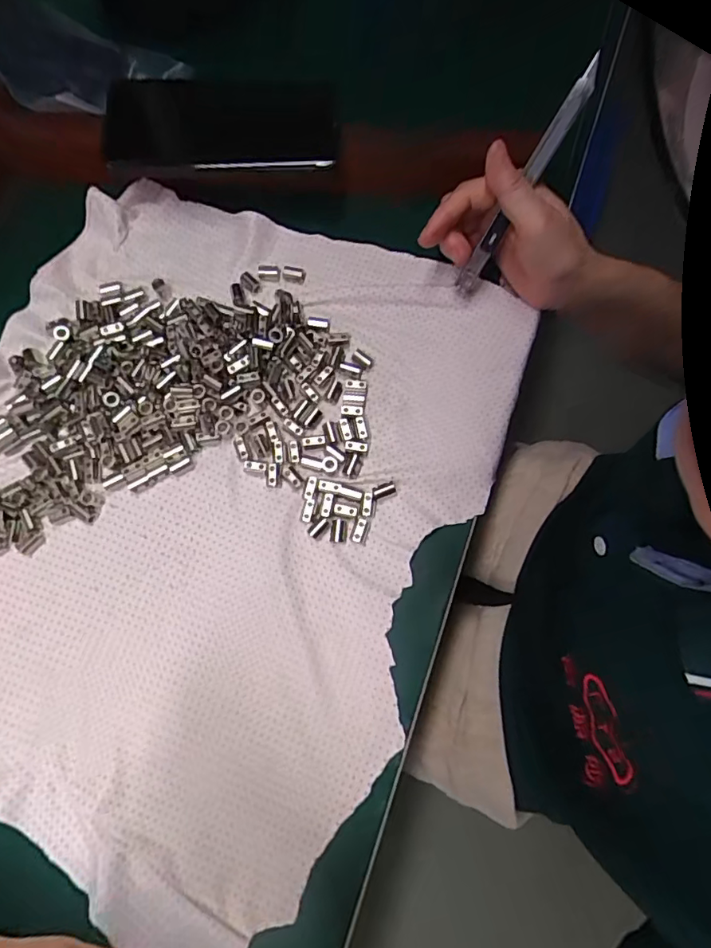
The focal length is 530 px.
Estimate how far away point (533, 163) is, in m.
0.321
